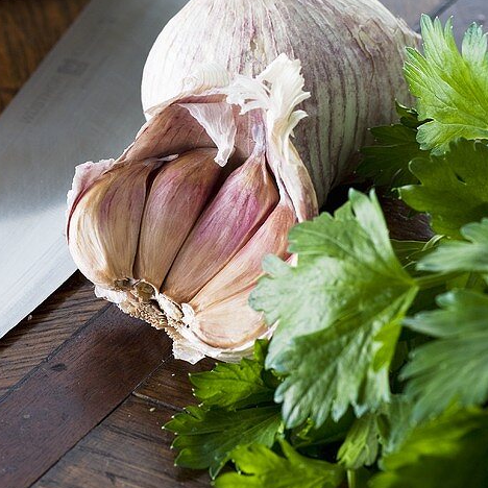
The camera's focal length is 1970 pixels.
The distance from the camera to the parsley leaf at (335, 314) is 13.6 inches.
